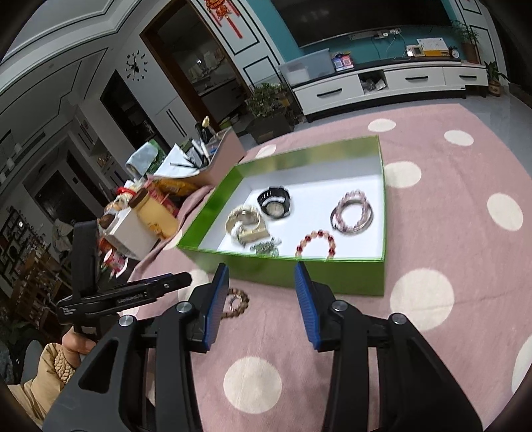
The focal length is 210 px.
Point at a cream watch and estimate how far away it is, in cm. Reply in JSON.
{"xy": [248, 215], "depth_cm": 33.9}
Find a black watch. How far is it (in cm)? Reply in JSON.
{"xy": [274, 201], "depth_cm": 31.8}
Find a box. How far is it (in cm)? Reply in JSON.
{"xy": [318, 174], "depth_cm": 33.8}
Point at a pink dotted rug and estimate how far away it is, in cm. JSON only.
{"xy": [255, 356], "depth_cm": 18.9}
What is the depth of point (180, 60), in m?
3.059
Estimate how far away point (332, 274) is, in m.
0.169
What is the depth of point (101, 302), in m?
0.137
